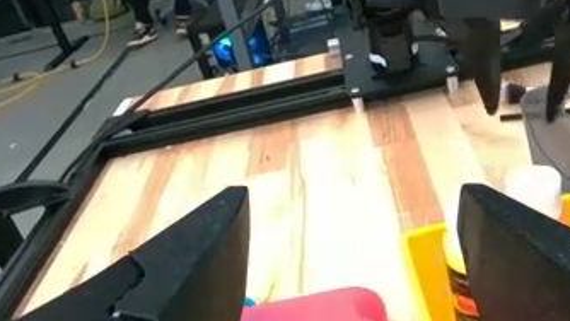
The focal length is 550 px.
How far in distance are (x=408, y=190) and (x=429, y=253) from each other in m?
0.14

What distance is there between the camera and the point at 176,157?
0.64 m

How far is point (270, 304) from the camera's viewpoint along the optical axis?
30.6cm

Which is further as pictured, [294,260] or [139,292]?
[294,260]

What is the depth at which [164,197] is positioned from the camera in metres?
0.57

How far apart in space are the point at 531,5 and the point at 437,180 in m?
0.25

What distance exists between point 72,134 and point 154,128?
259.7 cm

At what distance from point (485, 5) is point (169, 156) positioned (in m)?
0.46

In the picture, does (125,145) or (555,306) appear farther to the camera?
(125,145)

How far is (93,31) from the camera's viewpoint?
476.2 centimetres

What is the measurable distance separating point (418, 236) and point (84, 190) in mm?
410

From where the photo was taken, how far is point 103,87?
360.4cm

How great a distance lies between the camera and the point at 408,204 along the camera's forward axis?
17.95 inches

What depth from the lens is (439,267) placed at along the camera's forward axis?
1.103 ft

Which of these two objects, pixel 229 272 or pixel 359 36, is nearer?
pixel 229 272

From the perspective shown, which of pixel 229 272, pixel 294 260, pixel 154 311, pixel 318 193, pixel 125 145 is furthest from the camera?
pixel 125 145

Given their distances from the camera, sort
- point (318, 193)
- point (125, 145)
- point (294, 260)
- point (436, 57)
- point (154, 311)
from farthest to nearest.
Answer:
point (125, 145)
point (436, 57)
point (318, 193)
point (294, 260)
point (154, 311)

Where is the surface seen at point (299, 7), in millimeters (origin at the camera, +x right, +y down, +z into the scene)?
(81, -837, 2966)

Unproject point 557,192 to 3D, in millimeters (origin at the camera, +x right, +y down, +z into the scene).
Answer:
(137, 16, 273)

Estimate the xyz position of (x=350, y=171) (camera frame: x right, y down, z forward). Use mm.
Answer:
(62, 10, 522)

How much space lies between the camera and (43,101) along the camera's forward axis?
3.77 m

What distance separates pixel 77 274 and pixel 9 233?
0.14 m

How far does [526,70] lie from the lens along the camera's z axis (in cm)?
58.6
